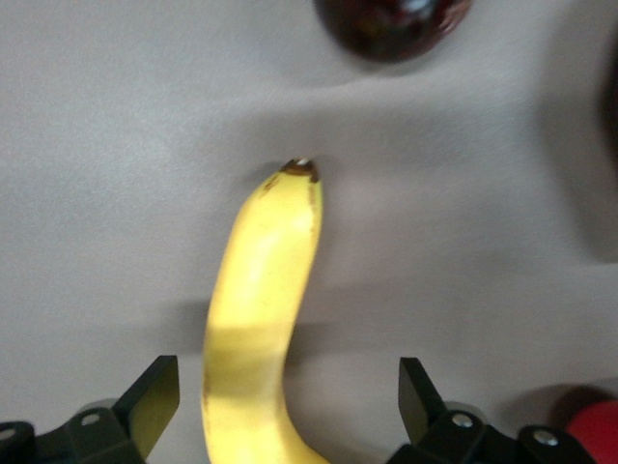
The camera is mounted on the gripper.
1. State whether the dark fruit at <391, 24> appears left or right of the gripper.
Right.
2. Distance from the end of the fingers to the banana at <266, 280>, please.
4.8 cm.
